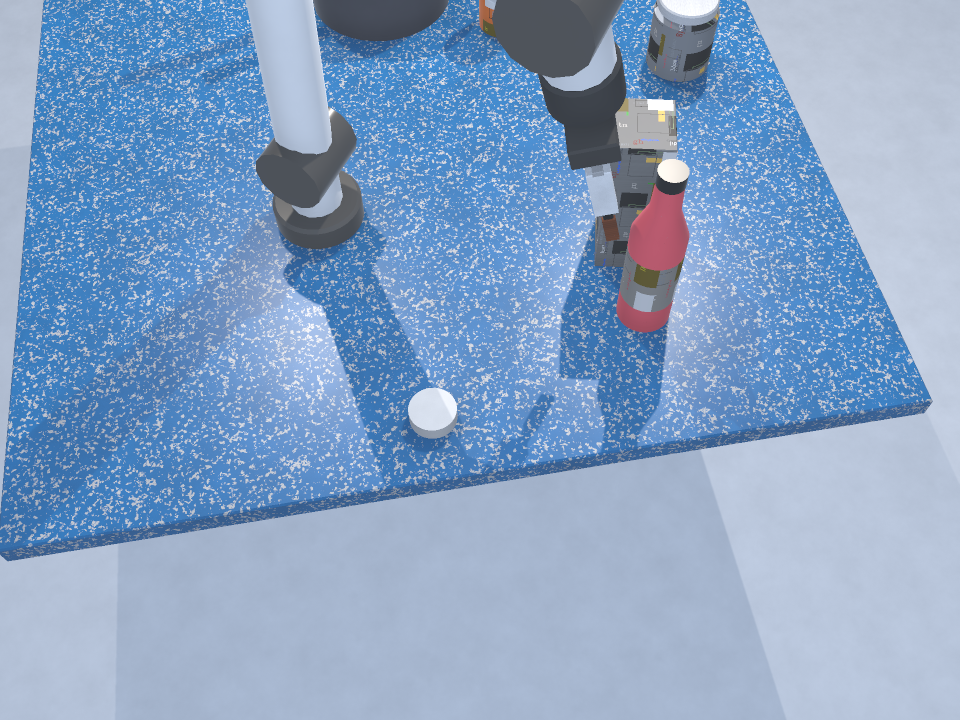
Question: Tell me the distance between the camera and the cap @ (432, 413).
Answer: 1.062 m.

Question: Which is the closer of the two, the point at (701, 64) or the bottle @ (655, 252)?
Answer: The bottle @ (655, 252).

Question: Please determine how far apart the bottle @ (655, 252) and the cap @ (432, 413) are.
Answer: 0.282 m.

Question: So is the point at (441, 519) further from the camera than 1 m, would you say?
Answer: Yes.

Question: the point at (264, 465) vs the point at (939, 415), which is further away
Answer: The point at (939, 415).

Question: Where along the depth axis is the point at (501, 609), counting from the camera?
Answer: 1.746 m.

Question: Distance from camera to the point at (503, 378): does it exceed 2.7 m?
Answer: No.

